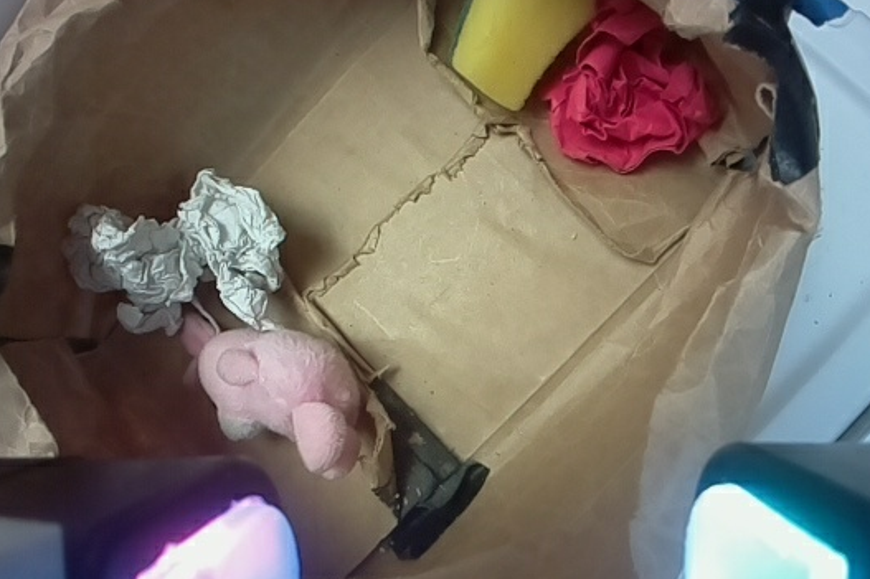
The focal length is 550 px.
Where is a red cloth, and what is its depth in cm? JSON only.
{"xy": [628, 104], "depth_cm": 19.1}
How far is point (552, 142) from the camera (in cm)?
21.2
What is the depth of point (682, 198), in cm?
20.2
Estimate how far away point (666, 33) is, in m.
0.17
